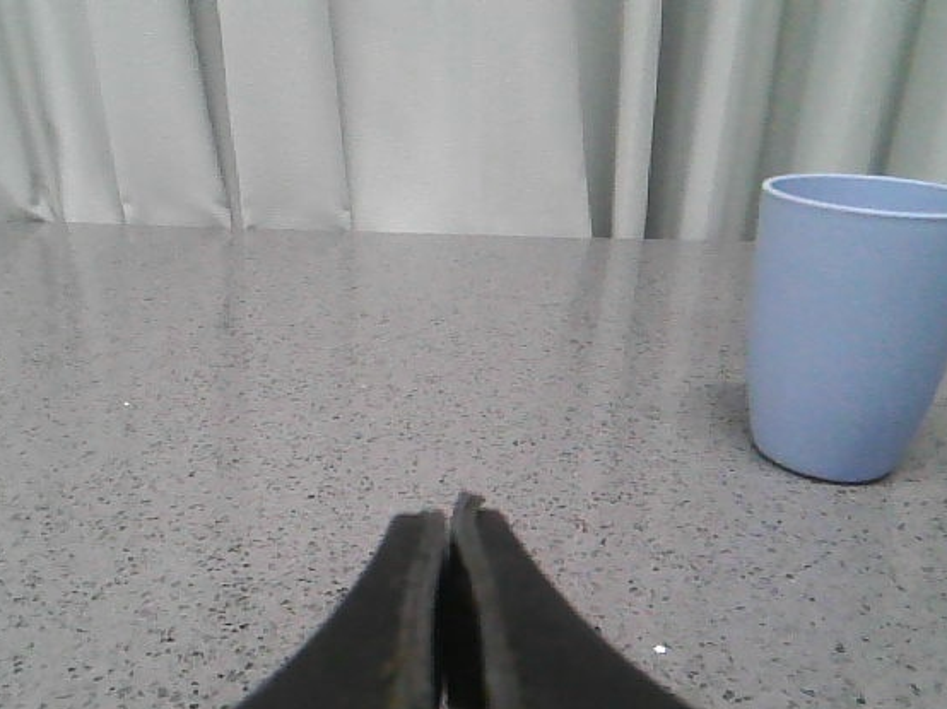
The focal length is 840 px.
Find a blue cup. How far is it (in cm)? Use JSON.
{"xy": [864, 325], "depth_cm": 28.5}
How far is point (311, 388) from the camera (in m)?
0.390
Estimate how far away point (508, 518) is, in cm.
29.1
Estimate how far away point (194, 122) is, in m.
0.643
